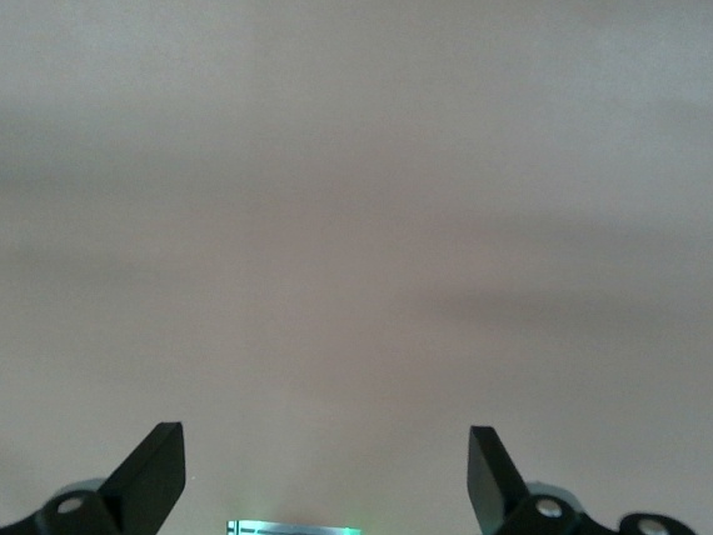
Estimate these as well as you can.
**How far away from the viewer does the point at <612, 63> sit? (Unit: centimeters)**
Depth: 49.9 centimeters.

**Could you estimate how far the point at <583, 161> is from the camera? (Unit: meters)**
The point at <583, 161> sits about 0.532 meters away.

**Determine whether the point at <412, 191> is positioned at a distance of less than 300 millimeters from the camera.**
nope

